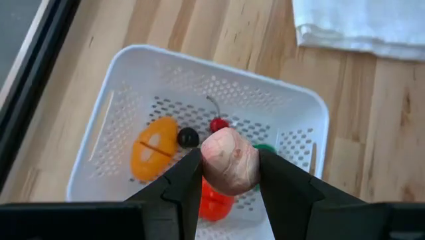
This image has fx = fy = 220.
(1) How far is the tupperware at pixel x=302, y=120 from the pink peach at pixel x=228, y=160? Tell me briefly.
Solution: They're about 146 millimeters apart.
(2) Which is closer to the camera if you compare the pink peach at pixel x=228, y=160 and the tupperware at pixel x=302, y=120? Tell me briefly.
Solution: The nearer one is the pink peach.
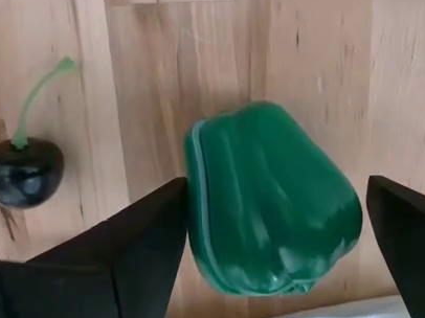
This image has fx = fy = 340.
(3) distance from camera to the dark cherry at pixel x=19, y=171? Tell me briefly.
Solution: It's 109 millimeters away.
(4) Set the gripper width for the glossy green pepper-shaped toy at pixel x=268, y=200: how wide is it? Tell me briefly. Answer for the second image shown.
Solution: About 47 millimeters, judging by the image.
